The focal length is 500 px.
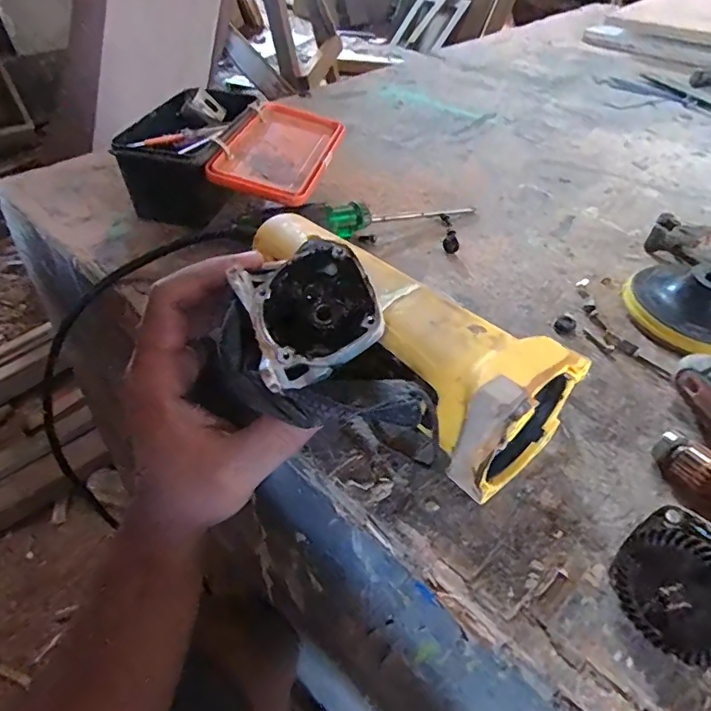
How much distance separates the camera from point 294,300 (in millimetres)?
237

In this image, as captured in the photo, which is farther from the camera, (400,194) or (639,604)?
(400,194)

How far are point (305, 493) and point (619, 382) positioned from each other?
7.89 inches

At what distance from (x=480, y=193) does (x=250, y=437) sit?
13.82 inches

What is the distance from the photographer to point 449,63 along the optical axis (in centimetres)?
75.3

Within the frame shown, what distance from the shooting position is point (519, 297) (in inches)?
14.33

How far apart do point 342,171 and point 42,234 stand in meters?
0.270

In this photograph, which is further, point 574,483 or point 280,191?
point 280,191

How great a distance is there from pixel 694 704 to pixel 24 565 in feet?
3.550

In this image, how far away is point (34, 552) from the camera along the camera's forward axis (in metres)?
0.931

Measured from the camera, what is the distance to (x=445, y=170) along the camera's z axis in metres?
0.507

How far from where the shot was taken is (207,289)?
23.5 cm

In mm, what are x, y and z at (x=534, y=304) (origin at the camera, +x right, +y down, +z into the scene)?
(126, -36, 358)

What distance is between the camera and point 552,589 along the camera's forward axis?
0.727 feet

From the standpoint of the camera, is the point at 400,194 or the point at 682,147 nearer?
the point at 400,194

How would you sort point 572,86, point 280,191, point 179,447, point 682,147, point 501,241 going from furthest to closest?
point 572,86
point 682,147
point 501,241
point 280,191
point 179,447

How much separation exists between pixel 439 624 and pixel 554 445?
10.8 centimetres

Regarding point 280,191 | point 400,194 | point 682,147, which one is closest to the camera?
point 280,191

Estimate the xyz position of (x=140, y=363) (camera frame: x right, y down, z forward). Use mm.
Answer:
(-107, 4, 243)

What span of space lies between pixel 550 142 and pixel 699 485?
456mm

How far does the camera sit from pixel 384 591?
0.882 feet

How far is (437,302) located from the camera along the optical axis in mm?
257

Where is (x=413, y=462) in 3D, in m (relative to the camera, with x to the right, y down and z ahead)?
(0.029, 0.054, 0.258)
